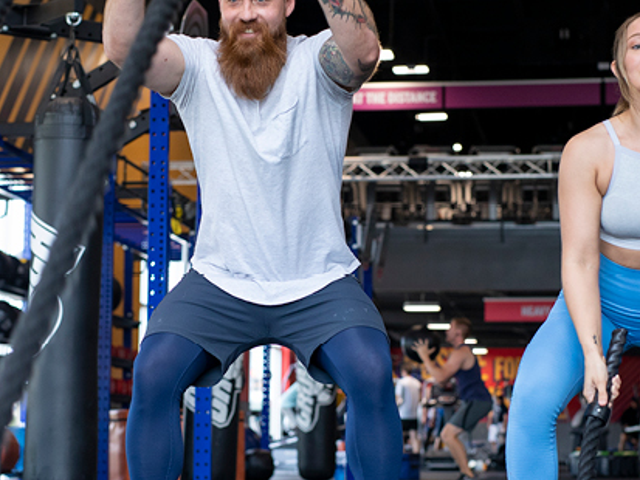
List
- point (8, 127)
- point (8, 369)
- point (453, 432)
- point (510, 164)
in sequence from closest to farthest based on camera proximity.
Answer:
1. point (8, 369)
2. point (8, 127)
3. point (453, 432)
4. point (510, 164)

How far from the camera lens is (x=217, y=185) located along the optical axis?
7.57 feet

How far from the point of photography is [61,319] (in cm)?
372

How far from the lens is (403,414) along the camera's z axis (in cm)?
1285

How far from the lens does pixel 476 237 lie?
14.9 metres

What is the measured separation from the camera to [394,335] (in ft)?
71.6

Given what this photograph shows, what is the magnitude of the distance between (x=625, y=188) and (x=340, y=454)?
7.67 meters

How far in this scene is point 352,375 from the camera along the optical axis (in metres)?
2.21

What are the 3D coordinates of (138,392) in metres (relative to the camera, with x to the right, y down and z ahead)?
(-0.37, 0.32, 2.22)

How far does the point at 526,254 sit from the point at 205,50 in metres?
12.8

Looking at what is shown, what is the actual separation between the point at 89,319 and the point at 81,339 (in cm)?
10

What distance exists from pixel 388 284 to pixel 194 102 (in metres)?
12.6

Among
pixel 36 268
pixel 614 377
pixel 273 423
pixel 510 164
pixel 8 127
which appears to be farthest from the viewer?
pixel 273 423

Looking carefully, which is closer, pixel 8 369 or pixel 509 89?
pixel 8 369

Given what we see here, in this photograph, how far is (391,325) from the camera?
69.4 feet

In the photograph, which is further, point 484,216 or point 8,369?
point 484,216

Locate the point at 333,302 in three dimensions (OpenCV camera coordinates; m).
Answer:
(0.03, 0.13, 2.26)

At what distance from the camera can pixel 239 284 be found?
226cm

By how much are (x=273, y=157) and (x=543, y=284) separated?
41.5 ft

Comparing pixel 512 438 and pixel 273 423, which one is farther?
pixel 273 423

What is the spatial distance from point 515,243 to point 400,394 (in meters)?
2.87

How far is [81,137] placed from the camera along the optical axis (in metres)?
4.08

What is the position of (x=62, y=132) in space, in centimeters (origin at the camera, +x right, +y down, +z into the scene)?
(-96, -40, 407)
